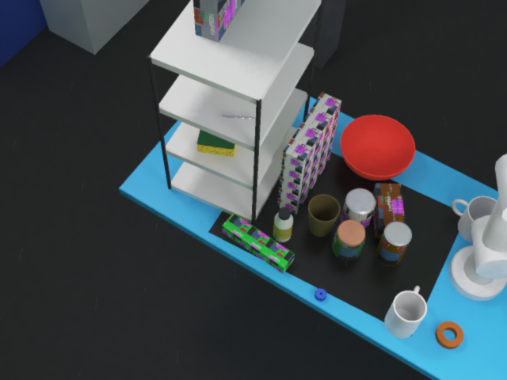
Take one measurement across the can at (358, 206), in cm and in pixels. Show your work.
Real span ≈ 8.1 cm
Edges: (355, 220), (364, 188)
Span in the image = sqrt((364 - 355)^2 + (220 - 188)^2) = 33 px
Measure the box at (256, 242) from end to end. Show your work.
Real span ≈ 19.6 cm
Edges: (226, 221), (289, 264)
Span in the image = sqrt((289 - 226)^2 + (264 - 221)^2) = 76 px
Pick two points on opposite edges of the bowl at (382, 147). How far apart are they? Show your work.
Real span ≈ 19.5 cm
Edges: (341, 147), (414, 147)
Span in the image = 414 - 341 = 73 px
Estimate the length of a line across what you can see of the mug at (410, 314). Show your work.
Real span ≈ 7.7 cm
Edges: (393, 302), (420, 321)
Span in the image = sqrt((420 - 393)^2 + (321 - 302)^2) = 33 px
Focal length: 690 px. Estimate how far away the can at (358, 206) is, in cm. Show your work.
Depth = focal length * real span / span in the image = 690 * 8.1 / 33 = 169.4 cm
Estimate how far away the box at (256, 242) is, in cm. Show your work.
Depth = focal length * real span / span in the image = 690 * 19.6 / 76 = 177.9 cm
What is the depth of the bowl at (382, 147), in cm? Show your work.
Depth = focal length * real span / span in the image = 690 * 19.5 / 73 = 184.3 cm
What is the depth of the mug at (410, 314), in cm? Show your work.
Depth = focal length * real span / span in the image = 690 * 7.7 / 33 = 161.0 cm
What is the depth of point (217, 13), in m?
1.350
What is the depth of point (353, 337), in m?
2.495
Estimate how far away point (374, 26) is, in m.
3.274
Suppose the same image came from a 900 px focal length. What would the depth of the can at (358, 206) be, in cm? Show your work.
Depth = focal length * real span / span in the image = 900 * 8.1 / 33 = 220.9 cm
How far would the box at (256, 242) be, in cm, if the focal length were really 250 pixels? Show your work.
Depth = focal length * real span / span in the image = 250 * 19.6 / 76 = 64.5 cm
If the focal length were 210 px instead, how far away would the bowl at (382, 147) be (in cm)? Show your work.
Depth = focal length * real span / span in the image = 210 * 19.5 / 73 = 56.1 cm
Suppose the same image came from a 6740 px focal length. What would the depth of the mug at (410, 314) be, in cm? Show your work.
Depth = focal length * real span / span in the image = 6740 * 7.7 / 33 = 1572.7 cm
